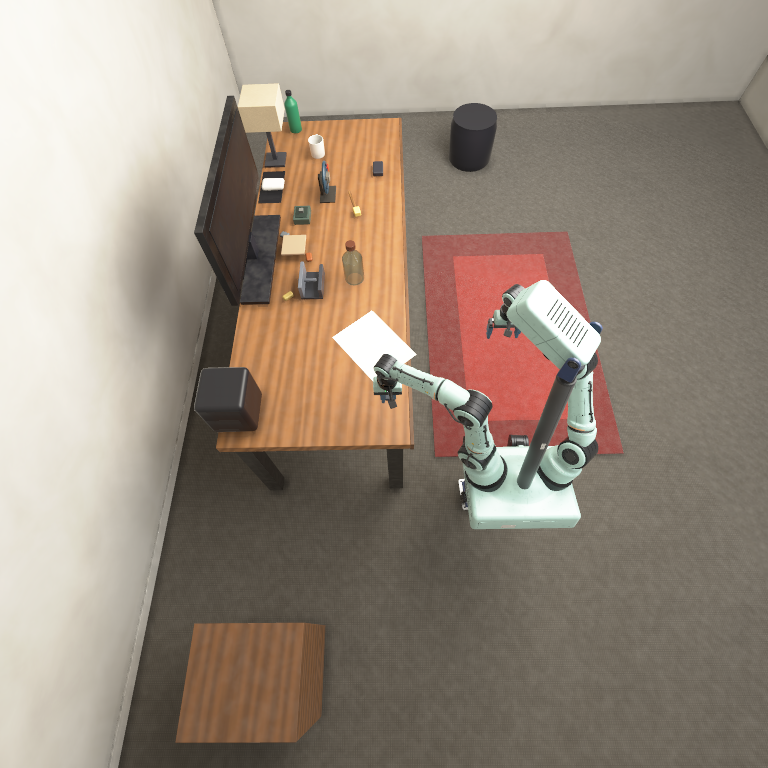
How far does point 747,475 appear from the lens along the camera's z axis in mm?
2459

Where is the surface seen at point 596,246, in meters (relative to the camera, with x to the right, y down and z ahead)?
(1.435, -0.929, 3.213)

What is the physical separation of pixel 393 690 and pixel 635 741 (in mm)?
1012

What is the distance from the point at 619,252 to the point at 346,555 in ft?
8.538

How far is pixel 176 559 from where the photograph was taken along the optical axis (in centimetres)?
235.9

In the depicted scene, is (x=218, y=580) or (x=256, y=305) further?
(x=218, y=580)

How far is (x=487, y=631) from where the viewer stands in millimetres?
2167

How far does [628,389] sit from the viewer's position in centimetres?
271.0

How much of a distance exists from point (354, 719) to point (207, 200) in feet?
7.126

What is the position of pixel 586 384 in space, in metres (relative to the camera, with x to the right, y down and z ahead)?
(0.641, 0.002, 1.506)

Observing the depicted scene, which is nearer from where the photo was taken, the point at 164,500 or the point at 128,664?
the point at 128,664

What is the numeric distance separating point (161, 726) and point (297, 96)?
13.766 ft

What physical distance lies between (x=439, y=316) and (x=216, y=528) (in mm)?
1755

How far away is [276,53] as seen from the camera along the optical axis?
354.9 centimetres

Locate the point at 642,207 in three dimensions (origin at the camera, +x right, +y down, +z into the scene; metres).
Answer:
(1.829, -1.249, 3.367)

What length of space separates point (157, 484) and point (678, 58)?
4644 millimetres

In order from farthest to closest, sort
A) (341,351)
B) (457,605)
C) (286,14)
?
1. (286,14)
2. (457,605)
3. (341,351)

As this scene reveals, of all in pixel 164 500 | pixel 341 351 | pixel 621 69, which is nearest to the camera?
pixel 341 351

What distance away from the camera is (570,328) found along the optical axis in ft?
3.630

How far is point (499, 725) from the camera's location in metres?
2.003

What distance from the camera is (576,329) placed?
1.113 metres

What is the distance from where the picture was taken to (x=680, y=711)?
200.5cm

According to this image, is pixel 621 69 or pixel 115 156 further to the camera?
pixel 621 69
